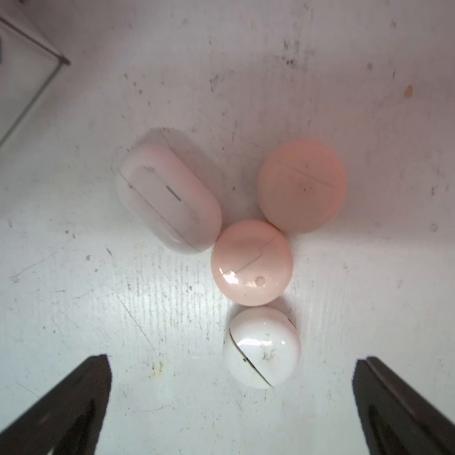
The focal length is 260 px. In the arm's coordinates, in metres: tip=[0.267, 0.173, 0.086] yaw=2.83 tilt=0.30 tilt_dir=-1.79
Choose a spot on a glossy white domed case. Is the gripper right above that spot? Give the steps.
Glossy white domed case: pixel (263, 347)
Where the gripper would land: (241, 301)
Gap right in the image ≈ 0.014 m
Gap up in the image ≈ -0.028 m
Image right, in the arm's axes = (cos(yaw), sin(yaw)) = (cos(2.83), sin(2.83)) = (-0.952, 0.307)
Image up, in the arm's axes = (-sin(yaw), cos(yaw)) = (-0.307, -0.952)
Move = gap right × image right + gap up × image up = 0.014 × (-0.952, 0.307) + (-0.028) × (-0.307, -0.952) = (-0.005, 0.031) m
New position = tip + move = (0.267, 0.173) + (-0.005, 0.031) = (0.262, 0.204) m
Length of the move = √((-0.005)² + 0.031²) = 0.031 m
Lined up (within 0.02 m)? 0.031 ≥ 0.02, so no
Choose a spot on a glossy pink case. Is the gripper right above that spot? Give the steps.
Glossy pink case: pixel (251, 262)
Where the gripper would land: (241, 301)
Gap right in the image ≈ 0.005 m
Gap up in the image ≈ 0.023 m
Image right, in the arm's axes = (cos(yaw), sin(yaw)) = (cos(2.83), sin(2.83)) = (-0.952, 0.307)
Image up, in the arm's axes = (-sin(yaw), cos(yaw)) = (-0.307, -0.952)
Move = gap right × image right + gap up × image up = 0.005 × (-0.952, 0.307) + 0.023 × (-0.307, -0.952) = (-0.012, -0.020) m
New position = tip + move = (0.267, 0.173) + (-0.012, -0.020) = (0.255, 0.153) m
Length of the move = √((-0.012)² + (-0.020)²) = 0.023 m
Lined up (within 0.02 m)? 0.023 ≥ 0.02, so no
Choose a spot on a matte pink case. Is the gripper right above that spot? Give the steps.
Matte pink case: pixel (303, 185)
Where the gripper would land: (241, 301)
Gap right in the image ≈ 0.032 m
Gap up in the image ≈ 0.063 m
Image right, in the arm's axes = (cos(yaw), sin(yaw)) = (cos(2.83), sin(2.83)) = (-0.952, 0.307)
Image up, in the arm's axes = (-sin(yaw), cos(yaw)) = (-0.307, -0.952)
Move = gap right × image right + gap up × image up = 0.032 × (-0.952, 0.307) + 0.063 × (-0.307, -0.952) = (-0.050, -0.050) m
New position = tip + move = (0.267, 0.173) + (-0.050, -0.050) = (0.217, 0.123) m
Length of the move = √((-0.050)² + (-0.050)²) = 0.071 m
Lined up (within 0.02 m)? 0.071 ≥ 0.02, so no
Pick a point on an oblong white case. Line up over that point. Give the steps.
Oblong white case: pixel (169, 198)
Where the gripper would land: (241, 301)
Gap right in the image ≈ -0.039 m
Gap up in the image ≈ 0.057 m
Image right, in the arm's axes = (cos(yaw), sin(yaw)) = (cos(2.83), sin(2.83)) = (-0.952, 0.307)
Image up, in the arm's axes = (-sin(yaw), cos(yaw)) = (-0.307, -0.952)
Move = gap right × image right + gap up × image up = -0.039 × (-0.952, 0.307) + 0.057 × (-0.307, -0.952) = (0.020, -0.066) m
New position = tip + move = (0.267, 0.173) + (0.020, -0.066) = (0.287, 0.107) m
Length of the move = √(0.020² + (-0.066)²) = 0.069 m
Lined up before moving (within 0.02 m)? 0.069 ≥ 0.02, so no
